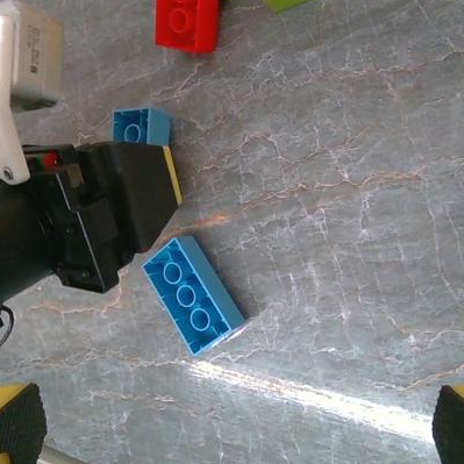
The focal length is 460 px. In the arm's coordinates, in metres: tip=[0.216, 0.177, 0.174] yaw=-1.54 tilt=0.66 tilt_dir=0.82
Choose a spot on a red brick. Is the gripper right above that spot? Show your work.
Red brick: pixel (184, 4)
Where the gripper would land: (388, 300)
Error right in the picture ≈ -0.106 m
Error up in the picture ≈ 0.165 m
Picture right, in the arm's axes = (cos(yaw), sin(yaw)) = (cos(-1.54), sin(-1.54)) = (0.031, -1.000)
Picture up, in the arm's axes = (-sin(yaw), cos(yaw)) = (1.000, 0.031)
Move = error right × picture right + error up × picture up = -0.106 × (0.031, -1.000) + 0.165 × (1.000, 0.031) = (0.162, 0.111) m
New position = tip + move = (0.216, 0.177) + (0.162, 0.111) = (0.378, 0.288) m
Length of the move = √(0.162² + 0.111²) = 0.196 m
Lined up (within 0.02 m)? 0.196 ≥ 0.02, so no
